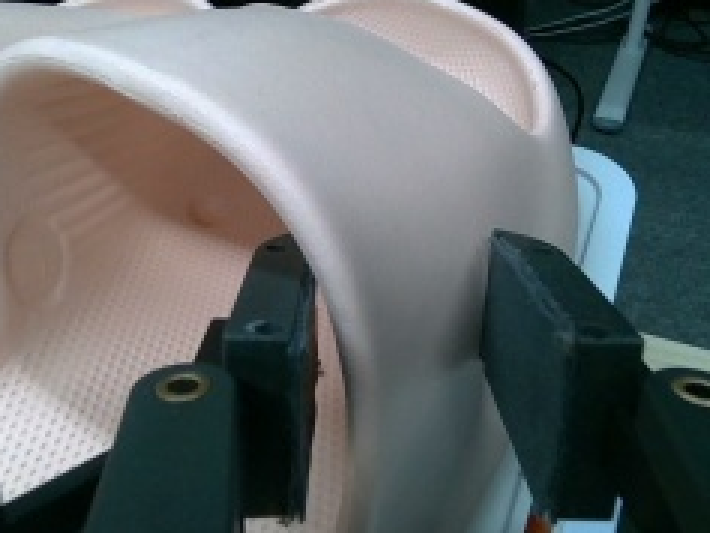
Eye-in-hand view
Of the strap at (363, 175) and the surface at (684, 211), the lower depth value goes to the strap at (363, 175).
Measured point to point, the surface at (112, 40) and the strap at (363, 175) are 38 mm apart.
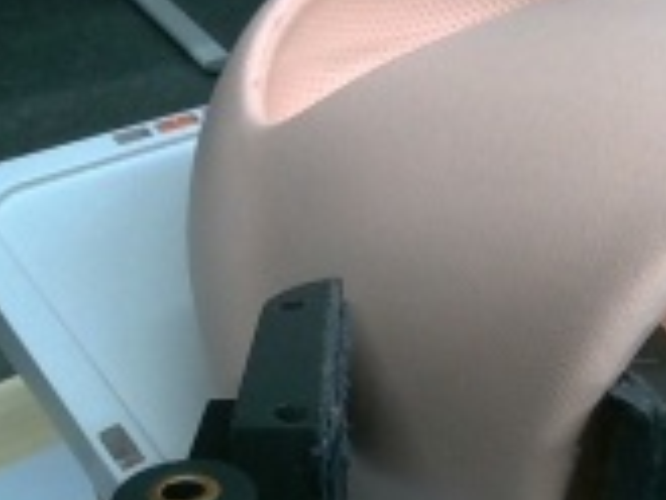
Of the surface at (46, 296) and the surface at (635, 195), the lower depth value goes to the surface at (635, 195).
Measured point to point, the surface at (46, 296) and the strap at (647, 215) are 135 mm apart.
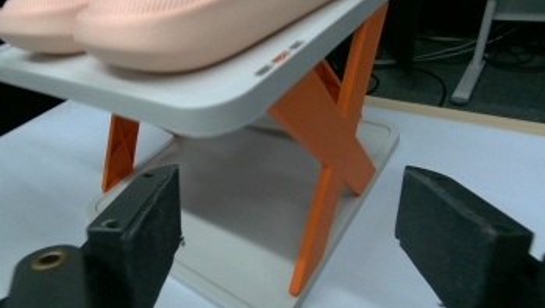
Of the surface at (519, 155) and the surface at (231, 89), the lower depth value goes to the surface at (231, 89).
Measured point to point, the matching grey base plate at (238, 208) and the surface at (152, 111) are 190 mm apart.
